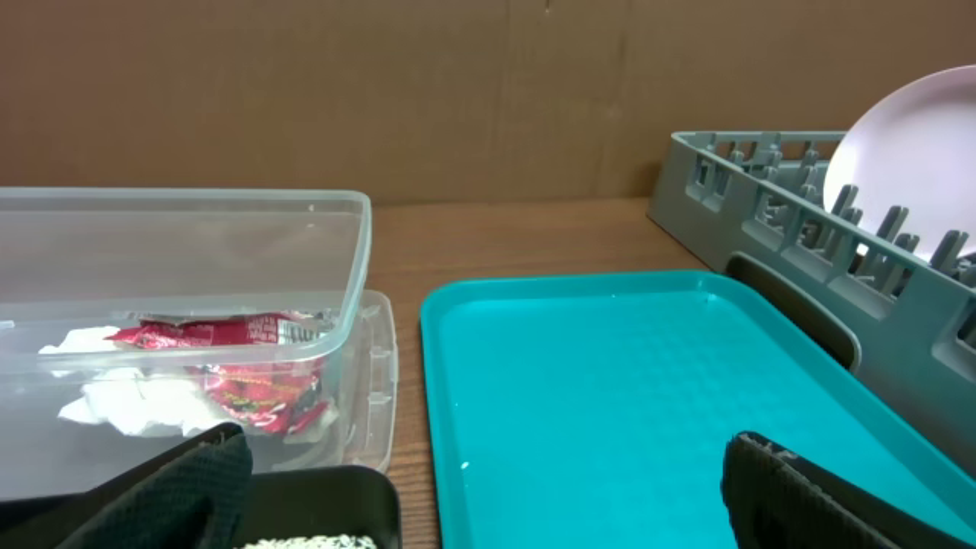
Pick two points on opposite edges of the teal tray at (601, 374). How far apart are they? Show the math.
Actual span ≈ 30.6 cm
Edges: (429, 414), (885, 405)
Span in pixels = √((885 − 429)² + (414 − 405)²) = 456 px
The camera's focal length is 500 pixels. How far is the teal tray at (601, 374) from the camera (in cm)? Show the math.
Depth = focal length × actual span ÷ span in pixels = 500 × 30.6 ÷ 456 = 33.6 cm
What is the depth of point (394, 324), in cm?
40.1
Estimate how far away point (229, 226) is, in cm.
35.7
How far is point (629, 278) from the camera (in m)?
0.459
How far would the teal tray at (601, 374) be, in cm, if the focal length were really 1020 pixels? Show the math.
Depth = focal length × actual span ÷ span in pixels = 1020 × 30.6 ÷ 456 = 68.4 cm
